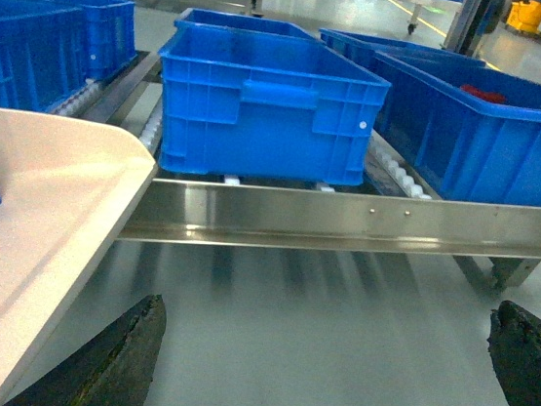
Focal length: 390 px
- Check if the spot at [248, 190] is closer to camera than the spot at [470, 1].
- Yes.
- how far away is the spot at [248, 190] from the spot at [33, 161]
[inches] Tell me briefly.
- Roughly 9.1 inches.
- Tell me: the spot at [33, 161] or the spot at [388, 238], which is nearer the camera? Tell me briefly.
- The spot at [33, 161] is the nearer one.
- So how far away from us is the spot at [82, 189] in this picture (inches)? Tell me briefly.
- The depth is 11.5 inches.
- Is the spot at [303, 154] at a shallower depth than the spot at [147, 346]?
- No.
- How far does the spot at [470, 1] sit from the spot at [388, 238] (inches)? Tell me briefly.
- Best guess: 41.9 inches.
